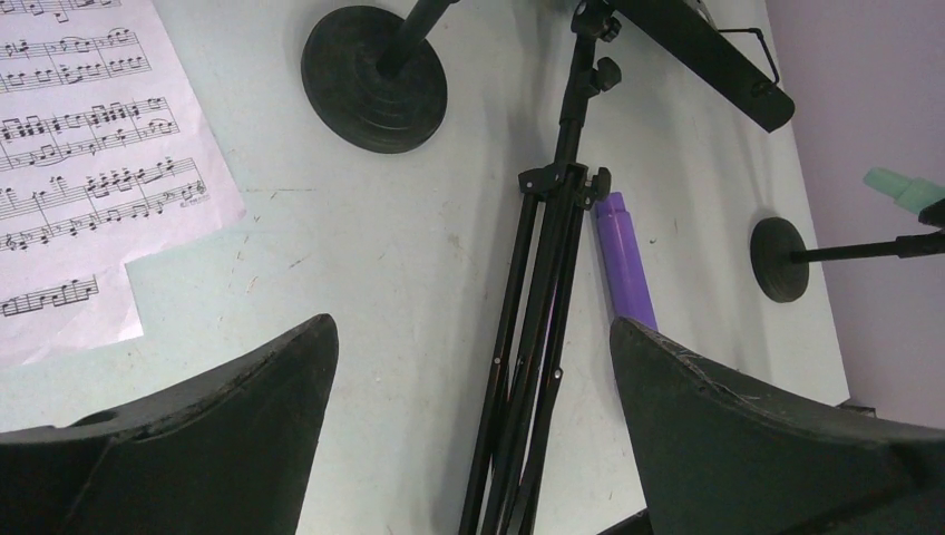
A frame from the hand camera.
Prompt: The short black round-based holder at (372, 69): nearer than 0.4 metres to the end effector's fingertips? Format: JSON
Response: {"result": true}

